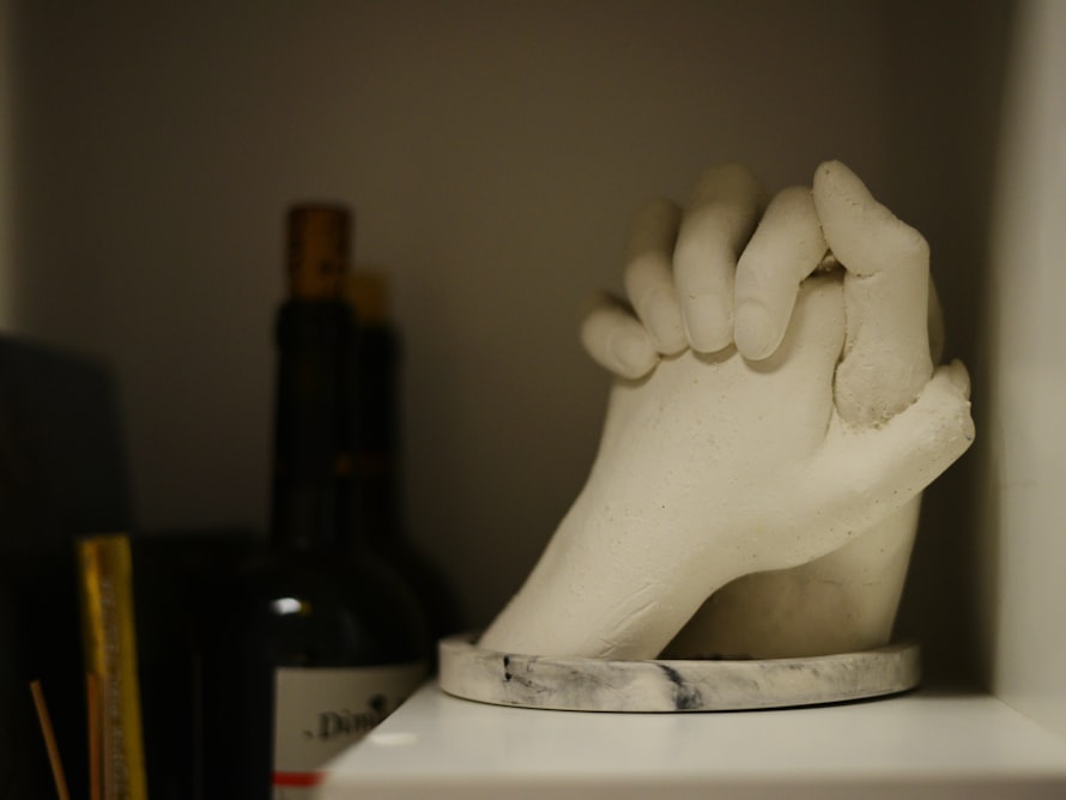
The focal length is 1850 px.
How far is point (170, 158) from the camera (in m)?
0.794
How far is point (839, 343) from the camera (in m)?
0.591
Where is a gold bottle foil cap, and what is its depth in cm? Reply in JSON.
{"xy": [318, 250], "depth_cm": 69.9}
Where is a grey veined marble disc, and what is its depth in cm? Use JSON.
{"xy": [671, 679], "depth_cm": 57.1}
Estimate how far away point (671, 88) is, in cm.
77.3
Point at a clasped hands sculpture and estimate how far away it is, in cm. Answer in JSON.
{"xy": [752, 435], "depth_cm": 58.2}
